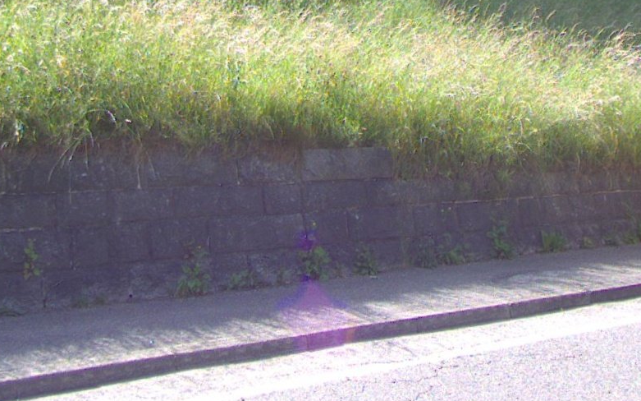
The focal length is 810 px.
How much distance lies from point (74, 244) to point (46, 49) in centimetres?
165

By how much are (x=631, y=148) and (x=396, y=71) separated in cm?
366

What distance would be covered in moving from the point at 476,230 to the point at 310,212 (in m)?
2.17

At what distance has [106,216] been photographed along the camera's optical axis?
6.56 m

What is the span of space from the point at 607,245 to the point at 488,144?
5.80ft

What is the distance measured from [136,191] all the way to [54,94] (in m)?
1.05

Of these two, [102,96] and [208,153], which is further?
[208,153]

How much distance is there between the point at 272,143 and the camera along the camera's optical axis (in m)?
7.53

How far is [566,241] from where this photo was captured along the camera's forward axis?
9651mm

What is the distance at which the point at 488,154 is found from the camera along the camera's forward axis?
9.14 metres

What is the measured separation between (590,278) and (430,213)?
5.48 feet

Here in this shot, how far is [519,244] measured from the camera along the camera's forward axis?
30.2 feet

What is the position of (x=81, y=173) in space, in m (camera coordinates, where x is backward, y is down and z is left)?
(-6.47, -0.20, 1.96)

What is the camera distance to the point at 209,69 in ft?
24.8

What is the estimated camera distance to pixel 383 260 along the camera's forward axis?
8145 millimetres

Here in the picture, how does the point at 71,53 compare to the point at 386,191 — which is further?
the point at 386,191

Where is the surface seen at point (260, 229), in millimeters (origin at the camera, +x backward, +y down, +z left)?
(-7359, 250, 550)

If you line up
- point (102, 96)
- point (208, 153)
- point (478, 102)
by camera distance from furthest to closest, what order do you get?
point (478, 102), point (208, 153), point (102, 96)

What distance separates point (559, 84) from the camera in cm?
1023

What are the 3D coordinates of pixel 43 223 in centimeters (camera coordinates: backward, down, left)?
(-625, 18, 219)

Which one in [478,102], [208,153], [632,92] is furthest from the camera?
[632,92]

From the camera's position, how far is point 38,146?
6.29 metres

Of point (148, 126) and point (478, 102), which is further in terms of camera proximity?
point (478, 102)
